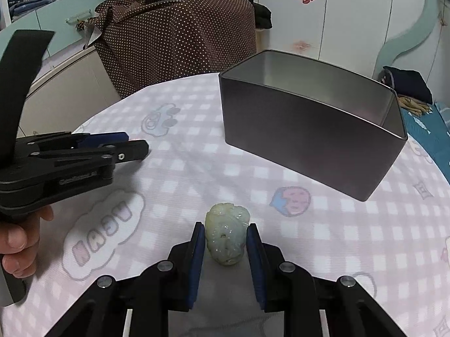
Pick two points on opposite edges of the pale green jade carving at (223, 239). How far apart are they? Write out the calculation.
Actual span ≈ 4.1 cm
Endpoints: (219, 264), (230, 202)
Apparent span = sqrt((230 - 219)^2 + (264 - 202)^2) = 63 px
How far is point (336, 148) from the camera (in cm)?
12.3
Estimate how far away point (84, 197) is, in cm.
16.4
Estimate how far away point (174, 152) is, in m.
0.19
